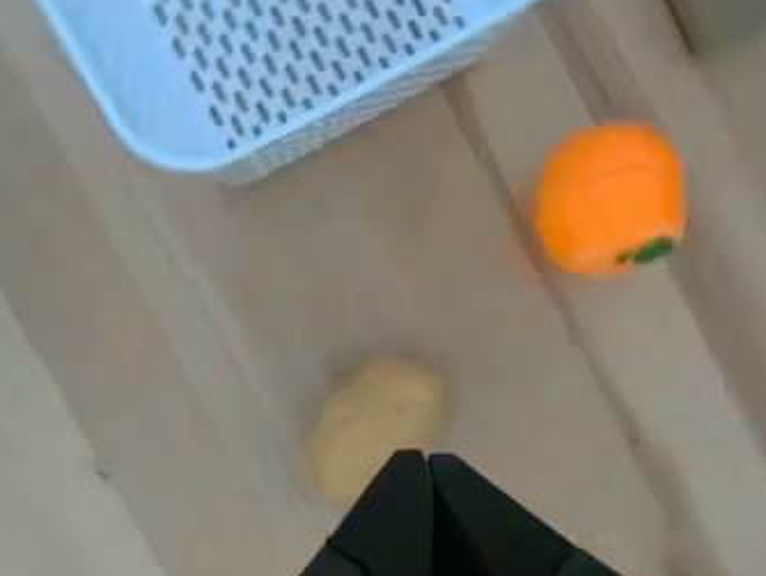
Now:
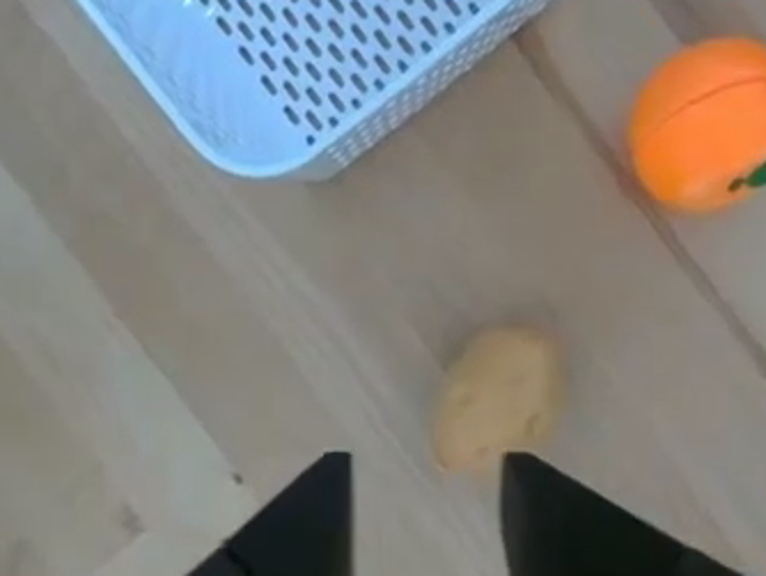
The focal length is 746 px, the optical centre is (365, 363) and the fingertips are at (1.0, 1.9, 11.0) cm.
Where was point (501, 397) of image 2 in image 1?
[382, 424]
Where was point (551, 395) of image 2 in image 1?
[430, 429]
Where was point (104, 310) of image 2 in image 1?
out of view
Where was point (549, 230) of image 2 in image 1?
[449, 272]
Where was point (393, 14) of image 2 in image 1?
[331, 39]
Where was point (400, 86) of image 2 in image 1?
[328, 108]
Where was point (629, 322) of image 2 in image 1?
[511, 371]
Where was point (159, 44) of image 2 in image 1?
[90, 19]
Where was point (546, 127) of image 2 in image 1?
[461, 175]
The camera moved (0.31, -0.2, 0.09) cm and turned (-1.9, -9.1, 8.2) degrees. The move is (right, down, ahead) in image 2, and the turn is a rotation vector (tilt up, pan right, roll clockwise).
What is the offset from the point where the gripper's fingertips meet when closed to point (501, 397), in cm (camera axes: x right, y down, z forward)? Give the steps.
In image 1: (382, 424)
Lens distortion: small
With the camera's turn undone = (382, 424) rotated by (1.9, 9.1, -8.2) degrees = (508, 388)
Disparity in y = 388 - 397 = -9 px, too small to triangulate
Estimated depth ≈ 26.6 cm
Right of the camera = (x - centre x) * depth / focal length = (501 - 365) * 26.6 / 746 = 4.8 cm
Down from the camera = (y - centre y) * depth / focal length = (397 - 363) * 26.6 / 746 = 1.2 cm
From the fingertips = (right, down, depth) - fingertips = (4.8, 1.2, 26.6) - (1.0, 1.9, 11.0) = (3.8, -0.7, 15.6) cm
Between the fingers? no
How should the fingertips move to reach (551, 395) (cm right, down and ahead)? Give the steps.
In image 1: (430, 429)
Lens distortion: small
With the camera's turn undone = (430, 429) rotated by (1.9, 9.1, -8.2) degrees = (559, 387)
Disparity in x = 559 - 551 = 8 px, too small to triangulate
Estimated depth ≈ 27.0 cm
Right of the camera = (x - centre x) * depth / focal length = (551 - 365) * 27.0 / 746 = 6.7 cm
Down from the camera = (y - centre y) * depth / focal length = (395 - 363) * 27.0 / 746 = 1.2 cm
From the fingertips = (right, down, depth) - fingertips = (6.7, 1.2, 27.0) - (1.0, 1.9, 11.0) = (5.7, -0.7, 16.0) cm
Between the fingers? no
